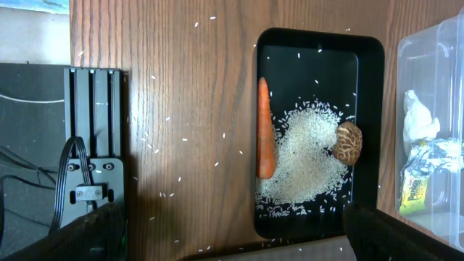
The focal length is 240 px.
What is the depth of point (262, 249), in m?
0.349
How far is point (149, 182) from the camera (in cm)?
30.8
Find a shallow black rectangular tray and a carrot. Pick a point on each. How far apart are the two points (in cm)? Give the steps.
Shallow black rectangular tray: at (345, 66), depth ≈ 35.1 cm
Carrot: at (266, 153), depth ≈ 30.9 cm
Offset in the image plane ≈ 17.7 cm
Depth offset = 35.1 - 30.9 = 4.2 cm
Total distance = sqrt(offset in the image plane^2 + depth offset^2) = sqrt(17.7^2 + 4.2^2) = 18.2 cm
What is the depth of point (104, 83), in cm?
27.0
